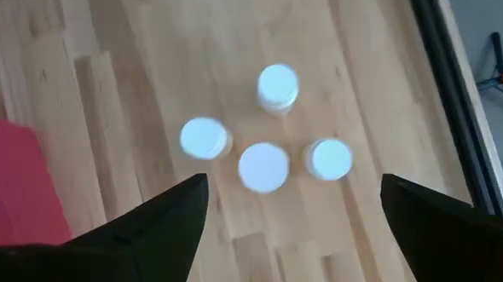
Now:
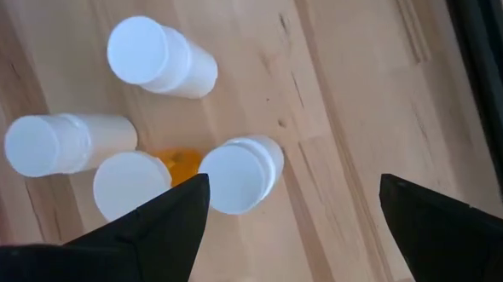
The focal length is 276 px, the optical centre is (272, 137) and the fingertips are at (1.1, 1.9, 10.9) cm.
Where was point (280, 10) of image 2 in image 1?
[335, 63]
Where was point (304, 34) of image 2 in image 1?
[350, 78]
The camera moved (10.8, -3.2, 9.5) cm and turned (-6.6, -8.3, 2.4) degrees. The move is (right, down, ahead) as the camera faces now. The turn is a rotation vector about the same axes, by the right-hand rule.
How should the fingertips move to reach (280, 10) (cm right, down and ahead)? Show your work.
Same point in image 1: (335, 63)
Lens distortion: small
Without the rotation = (335, 63) rotated by (6.6, 8.3, -2.4) degrees = (378, 20)
Shift in x = 378 - 280 = 98 px
Pixels from centre = 378 - 272 = 106 px
Depth = (focal length * move right - pixels from centre * move ahead) / shift = (276 * 10.8 - 106 * 9.5) / 98 = (2980.8 - 1007) / 98 = 1973.8 / 98 = 20.1 cm
Right of the camera = (x - centre x) * depth / focal length = (280 - 272) * 20.1 / 276 = 0.6 cm
Down from the camera = (y - centre y) * depth / focal length = (10 - 137) * 20.1 / 276 = -9.2 cm
Offset = (right, down, depth) - fingertips = (0.6, -9.2, 20.1) - (1.1, 1.9, 10.9) = (-0.5, -11.1, 9.2) cm
If I closed now, would that point be between the fingertips? no
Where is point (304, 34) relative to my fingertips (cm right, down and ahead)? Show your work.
Same point in image 1: (350, 78)
Lens distortion: small
Without the rotation = (350, 78) rotated by (6.6, 8.3, -2.4) degrees = (395, 35)
Shift in x = 395 - 304 = 91 px
Pixels from centre = 395 - 272 = 123 px
Depth = (focal length * move right - pixels from centre * move ahead) / shift = (276 * 10.8 - 123 * 9.5) / 91 = (2980.8 - 1168.5) / 91 = 1812.3 / 91 = 19.9 cm
Right of the camera = (x - centre x) * depth / focal length = (304 - 272) * 19.9 / 276 = 2.3 cm
Down from the camera = (y - centre y) * depth / focal length = (34 - 137) * 19.9 / 276 = -7.4 cm
Offset = (right, down, depth) - fingertips = (2.3, -7.4, 19.9) - (1.1, 1.9, 10.9) = (1.2, -9.3, 9.0) cm
If I closed now, would that point be between the fingertips? no
